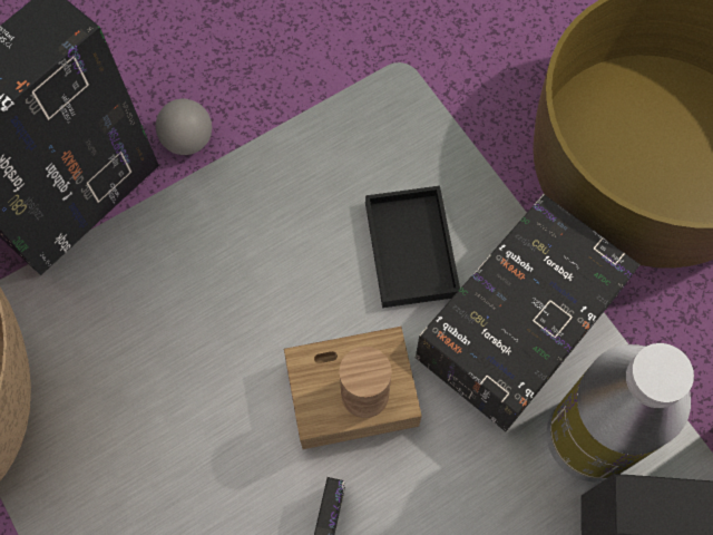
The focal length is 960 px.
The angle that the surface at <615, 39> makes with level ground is 85°.
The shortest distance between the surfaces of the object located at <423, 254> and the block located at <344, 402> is 0.024 metres.
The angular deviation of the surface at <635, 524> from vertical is 90°.
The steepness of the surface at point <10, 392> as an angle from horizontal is 85°.
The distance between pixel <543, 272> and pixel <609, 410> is 0.128 metres.
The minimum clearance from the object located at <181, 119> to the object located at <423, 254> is 0.119 metres.
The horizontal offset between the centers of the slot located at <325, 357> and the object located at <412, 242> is 0.104 metres.
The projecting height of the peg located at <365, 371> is 0.055 metres.
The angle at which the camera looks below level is 69°.
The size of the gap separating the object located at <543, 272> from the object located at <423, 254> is 0.005 metres.
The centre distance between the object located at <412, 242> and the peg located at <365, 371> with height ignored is 0.116 metres.
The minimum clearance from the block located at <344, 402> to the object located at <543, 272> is 0.007 metres.
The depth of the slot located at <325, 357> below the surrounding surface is 0.009 metres.
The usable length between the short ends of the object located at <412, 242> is 0.074 metres.
